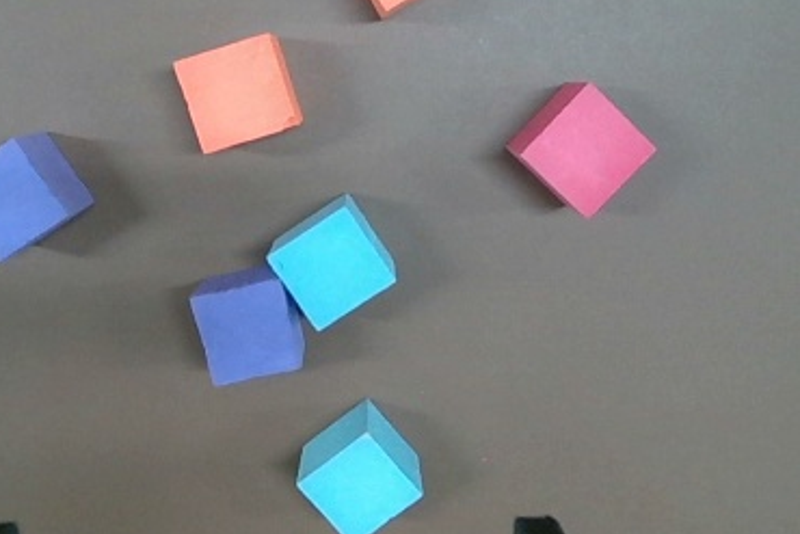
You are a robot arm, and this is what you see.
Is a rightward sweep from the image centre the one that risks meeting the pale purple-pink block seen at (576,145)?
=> yes
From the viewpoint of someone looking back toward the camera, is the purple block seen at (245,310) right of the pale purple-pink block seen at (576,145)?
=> yes
